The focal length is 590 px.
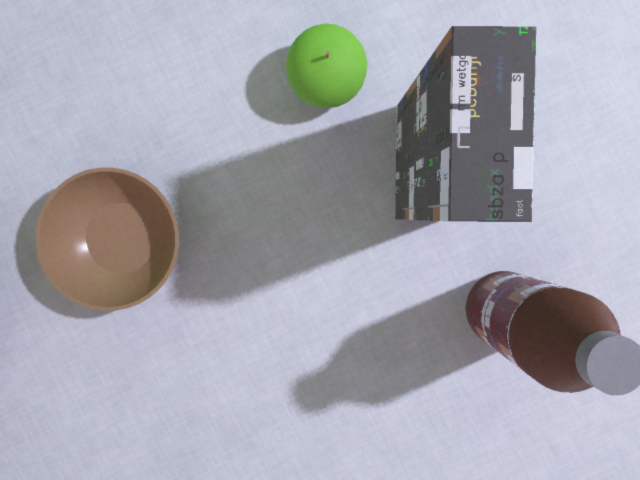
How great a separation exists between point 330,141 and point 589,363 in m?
0.26

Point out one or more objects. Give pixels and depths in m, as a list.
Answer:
- box (469, 129): 0.272 m
- bottle (554, 334): 0.326 m

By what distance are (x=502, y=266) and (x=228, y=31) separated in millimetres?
288

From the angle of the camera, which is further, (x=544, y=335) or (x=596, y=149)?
(x=596, y=149)

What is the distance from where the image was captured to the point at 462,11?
1.527 feet

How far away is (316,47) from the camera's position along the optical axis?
1.354 ft

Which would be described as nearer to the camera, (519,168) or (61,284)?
(519,168)

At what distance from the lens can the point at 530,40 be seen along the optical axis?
271 mm

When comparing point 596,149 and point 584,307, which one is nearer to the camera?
point 584,307

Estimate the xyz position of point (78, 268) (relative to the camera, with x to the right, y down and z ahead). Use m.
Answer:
(-0.189, 0.022, 0.461)

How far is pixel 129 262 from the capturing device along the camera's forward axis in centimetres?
47.0

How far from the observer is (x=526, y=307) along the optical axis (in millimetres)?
354

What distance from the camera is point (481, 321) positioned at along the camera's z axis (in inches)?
16.84

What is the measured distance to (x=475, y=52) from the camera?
10.67 inches

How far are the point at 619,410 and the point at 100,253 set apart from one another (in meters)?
0.44

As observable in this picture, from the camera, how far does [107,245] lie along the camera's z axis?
1.539 feet

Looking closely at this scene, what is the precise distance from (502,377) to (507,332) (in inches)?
4.93

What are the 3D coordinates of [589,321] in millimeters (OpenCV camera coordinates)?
(146, 44, 320)
